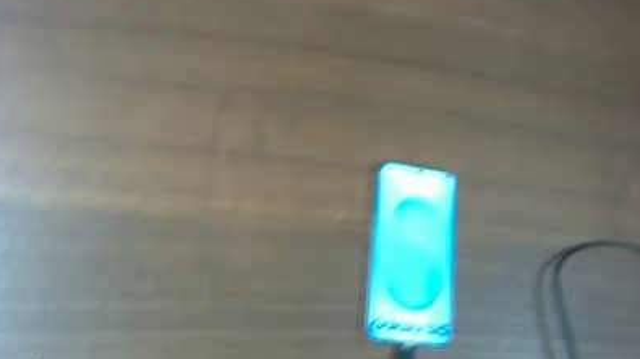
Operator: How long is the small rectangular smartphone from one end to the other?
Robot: 14.5 centimeters
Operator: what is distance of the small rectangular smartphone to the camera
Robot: 42.1 centimeters
